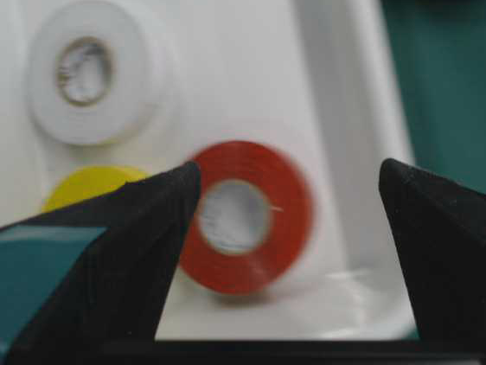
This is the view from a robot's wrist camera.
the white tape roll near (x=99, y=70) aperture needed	0.077 metres
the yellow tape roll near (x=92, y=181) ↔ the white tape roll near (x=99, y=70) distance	0.062 metres
